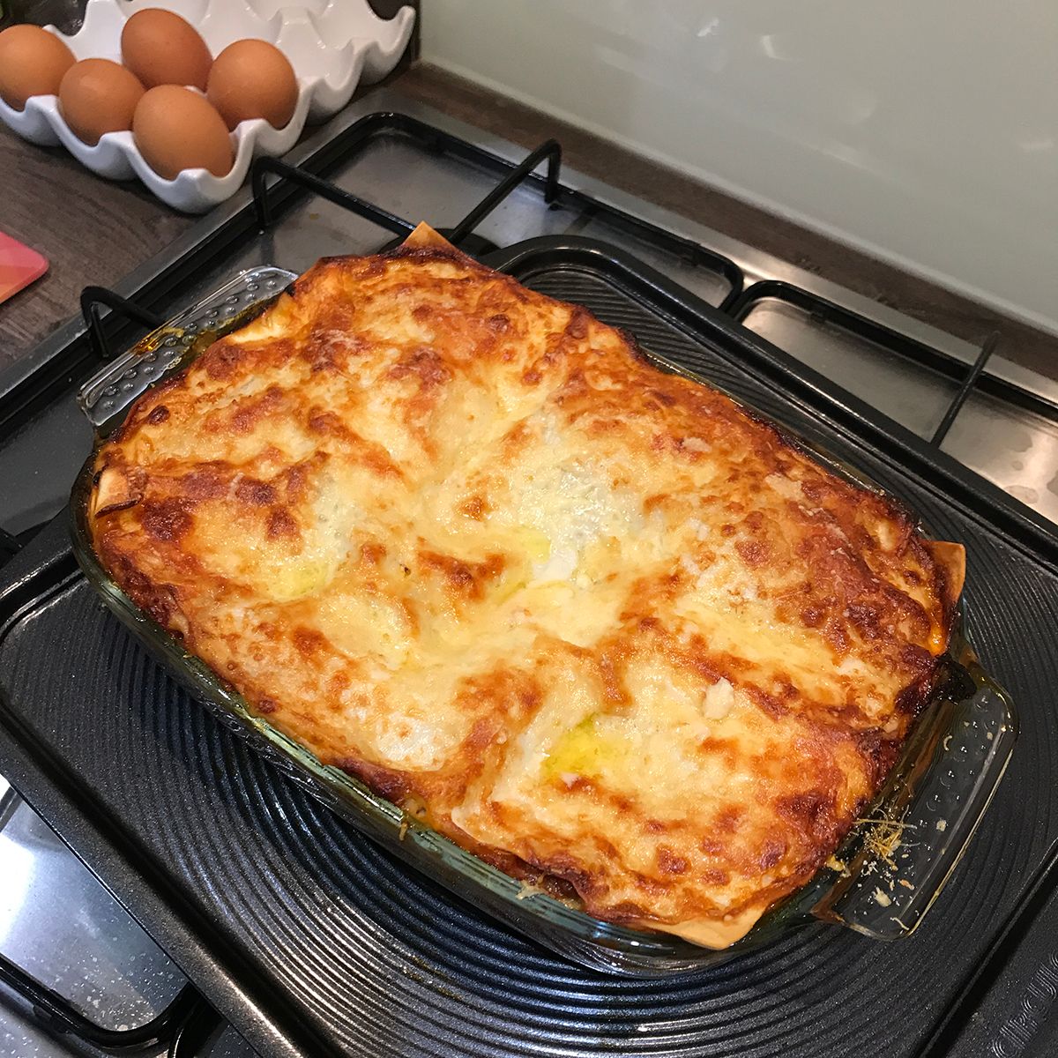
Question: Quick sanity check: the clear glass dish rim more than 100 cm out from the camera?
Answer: No

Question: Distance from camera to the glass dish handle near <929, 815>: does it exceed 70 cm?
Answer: No

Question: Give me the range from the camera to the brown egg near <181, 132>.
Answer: 76.3 cm

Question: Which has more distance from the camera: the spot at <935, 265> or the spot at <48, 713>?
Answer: The spot at <935, 265>

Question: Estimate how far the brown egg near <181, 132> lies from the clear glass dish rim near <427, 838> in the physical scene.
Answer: 44.9 cm

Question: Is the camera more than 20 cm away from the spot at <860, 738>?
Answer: Yes

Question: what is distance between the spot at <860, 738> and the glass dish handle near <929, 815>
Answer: 3.5 cm

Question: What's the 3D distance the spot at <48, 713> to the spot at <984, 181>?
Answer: 51.0 cm

